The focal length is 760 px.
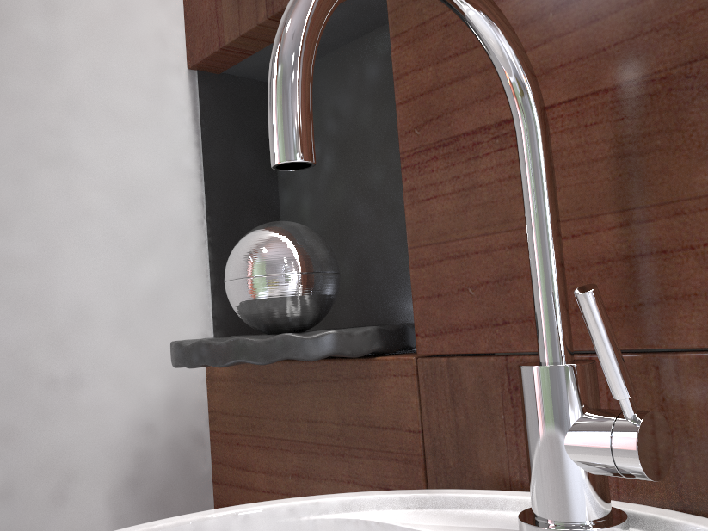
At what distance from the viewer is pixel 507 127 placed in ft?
1.66

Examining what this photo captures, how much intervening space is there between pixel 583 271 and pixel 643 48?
13 centimetres

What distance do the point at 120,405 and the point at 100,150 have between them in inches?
10.0

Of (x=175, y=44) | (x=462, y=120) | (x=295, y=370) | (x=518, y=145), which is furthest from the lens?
(x=175, y=44)

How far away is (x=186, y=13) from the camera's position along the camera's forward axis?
0.83m

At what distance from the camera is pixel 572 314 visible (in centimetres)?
47

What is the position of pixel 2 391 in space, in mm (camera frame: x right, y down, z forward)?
(-314, 112, 672)

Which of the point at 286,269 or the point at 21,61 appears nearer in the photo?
the point at 286,269

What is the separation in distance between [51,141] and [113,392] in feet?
0.82

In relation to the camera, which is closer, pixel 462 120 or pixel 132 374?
pixel 462 120

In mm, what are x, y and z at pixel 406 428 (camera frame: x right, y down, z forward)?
(40, 123, 581)

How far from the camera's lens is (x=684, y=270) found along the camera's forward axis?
1.37 ft

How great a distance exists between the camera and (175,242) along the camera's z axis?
80 centimetres

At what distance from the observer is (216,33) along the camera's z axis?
0.78m

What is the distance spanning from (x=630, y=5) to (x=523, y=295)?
185 mm

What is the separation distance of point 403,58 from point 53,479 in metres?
0.49

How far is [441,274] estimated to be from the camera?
21.7 inches

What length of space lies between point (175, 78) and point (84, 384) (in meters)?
0.34

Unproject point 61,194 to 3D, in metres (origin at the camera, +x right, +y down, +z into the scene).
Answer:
(-0.28, -0.07, 0.73)

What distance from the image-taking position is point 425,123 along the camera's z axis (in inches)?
22.1

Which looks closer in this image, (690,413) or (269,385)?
(690,413)

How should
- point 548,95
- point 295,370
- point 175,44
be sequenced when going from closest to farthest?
point 548,95 → point 295,370 → point 175,44

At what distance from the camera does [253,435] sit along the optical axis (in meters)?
0.74
